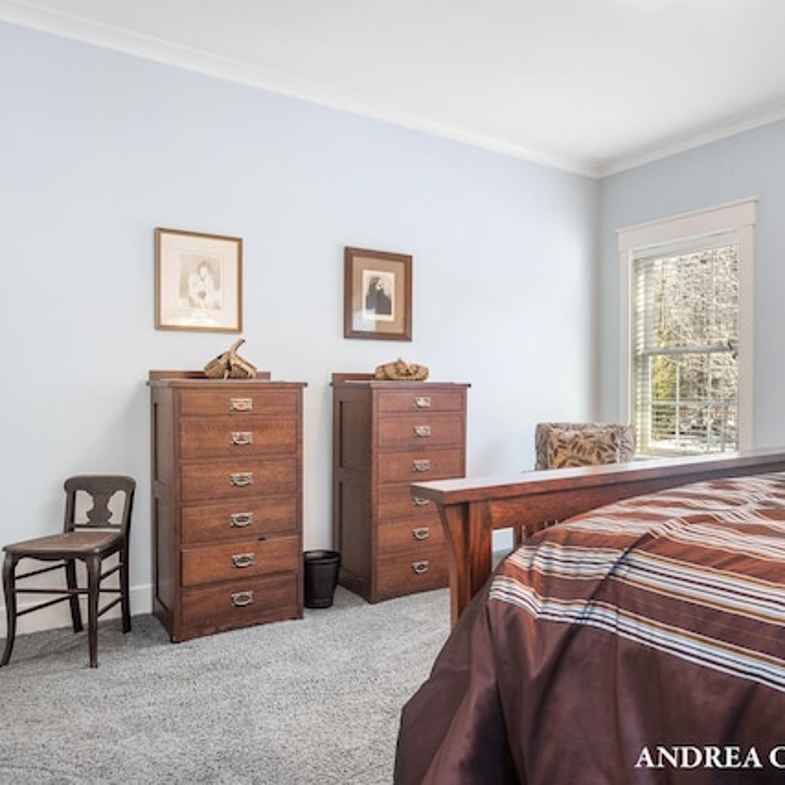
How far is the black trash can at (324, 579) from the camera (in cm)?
331.2
